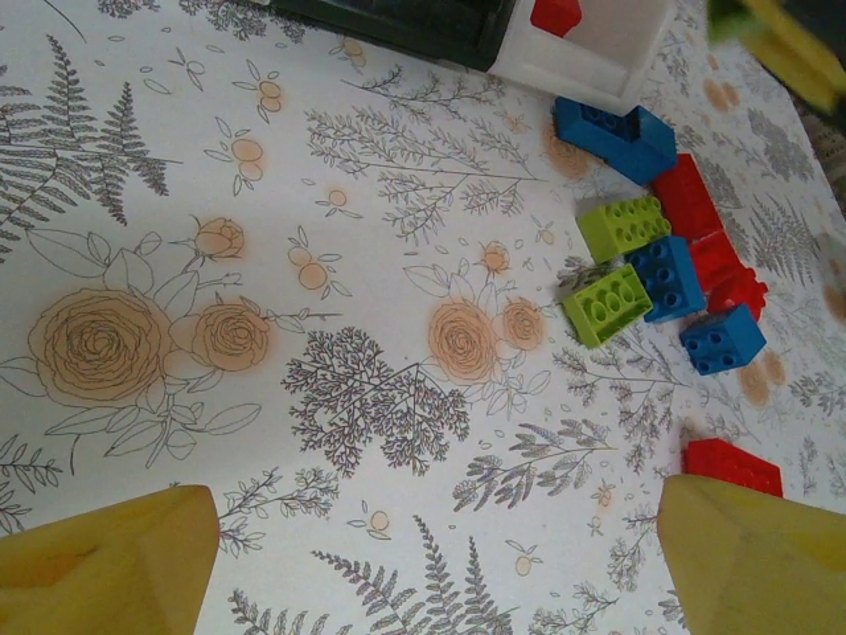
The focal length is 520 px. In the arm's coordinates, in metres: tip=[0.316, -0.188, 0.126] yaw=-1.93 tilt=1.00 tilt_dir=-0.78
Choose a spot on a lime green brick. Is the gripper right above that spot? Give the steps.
Lime green brick: at (600, 310)
Spot straight below the gripper: (271, 528)
Gap right in the image ~ 0.171 m
Gap up in the image ~ 0.117 m
Image right, in the arm's axes = (cos(yaw), sin(yaw)) = (cos(-1.93), sin(-1.93)) = (-0.352, -0.936)
Image up, in the arm's axes = (-sin(yaw), cos(yaw)) = (0.936, -0.352)
Move = gap right * image right + gap up * image up = 0.171 * (-0.352, -0.936) + 0.117 * (0.936, -0.352) = (0.049, -0.201) m
Goal = tip + move = (0.316, -0.188) + (0.049, -0.201) = (0.365, -0.389) m
Length of the move = sqrt(0.049**2 + (-0.201)**2) = 0.207 m
Lined up (within 0.02 m)? 0.207 >= 0.02, so no
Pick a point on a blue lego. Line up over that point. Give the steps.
Blue lego: at (662, 263)
Spot straight below the gripper: (271, 528)
Gap right in the image ~ 0.218 m
Gap up in the image ~ 0.153 m
Image right, in the arm's axes = (cos(yaw), sin(yaw)) = (cos(-1.93), sin(-1.93)) = (-0.352, -0.936)
Image up, in the arm's axes = (-sin(yaw), cos(yaw)) = (0.936, -0.352)
Move = gap right * image right + gap up * image up = 0.218 * (-0.352, -0.936) + 0.153 * (0.936, -0.352) = (0.066, -0.258) m
Goal = tip + move = (0.316, -0.188) + (0.066, -0.258) = (0.382, -0.446) m
Length of the move = sqrt(0.066**2 + (-0.258)**2) = 0.266 m
Lined up before the move (within 0.02 m)? 0.266 >= 0.02, so no
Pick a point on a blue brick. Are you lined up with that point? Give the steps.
Blue brick: at (603, 132)
Spot straight below the gripper: (271, 528)
Gap right in the image ~ 0.185 m
Gap up in the image ~ 0.244 m
Image right, in the arm's axes = (cos(yaw), sin(yaw)) = (cos(-1.93), sin(-1.93)) = (-0.352, -0.936)
Image up, in the arm's axes = (-sin(yaw), cos(yaw)) = (0.936, -0.352)
Move = gap right * image right + gap up * image up = 0.185 * (-0.352, -0.936) + 0.244 * (0.936, -0.352) = (0.163, -0.259) m
Goal = tip + move = (0.316, -0.188) + (0.163, -0.259) = (0.479, -0.447) m
Length of the move = sqrt(0.163**2 + (-0.259)**2) = 0.306 m
Lined up (within 0.02 m)? 0.306 >= 0.02, so no
